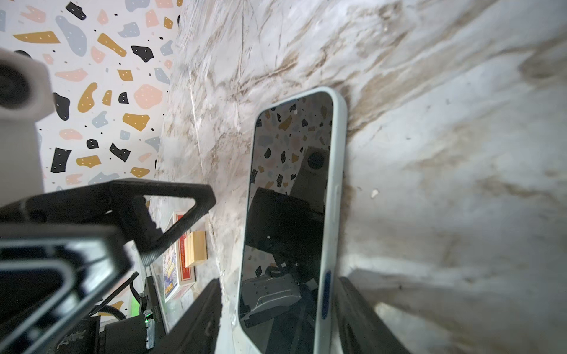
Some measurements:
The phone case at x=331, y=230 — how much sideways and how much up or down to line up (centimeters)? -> 2.5 cm to the right / 2.3 cm up.
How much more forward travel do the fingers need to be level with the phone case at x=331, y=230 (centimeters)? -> 1.2 cm.
